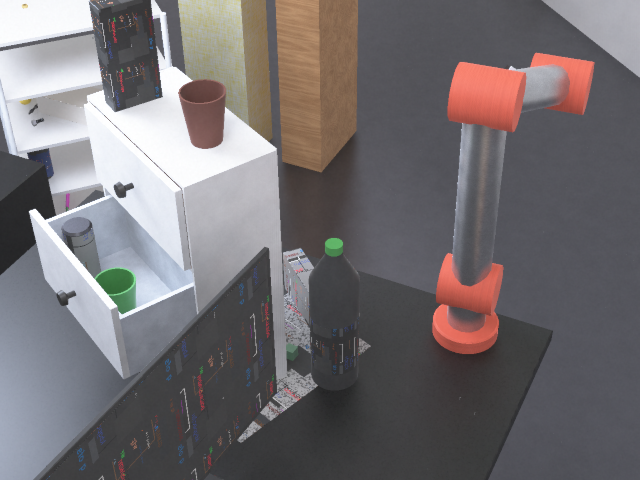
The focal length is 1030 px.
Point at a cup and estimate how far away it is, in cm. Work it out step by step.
Pixel: (204, 111)
Edges: (202, 79), (202, 148)
Apparent size = 148 - 79 = 69 px
Actual size ≈ 10.7 cm
Distance from the camera = focal length × actual size / apparent size = 1030 × 10.7 / 69 = 159.7 cm
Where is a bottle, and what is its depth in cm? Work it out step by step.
Pixel: (334, 319)
Edges: (309, 314), (358, 314)
Apparent size = 358 - 309 = 49 px
Actual size ≈ 8.5 cm
Distance from the camera = focal length × actual size / apparent size = 1030 × 8.5 / 49 = 178.7 cm
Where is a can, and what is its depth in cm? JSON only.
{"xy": [82, 243], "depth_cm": 177.3}
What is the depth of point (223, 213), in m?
1.607
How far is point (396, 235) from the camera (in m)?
3.727
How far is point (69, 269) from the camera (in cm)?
169.7
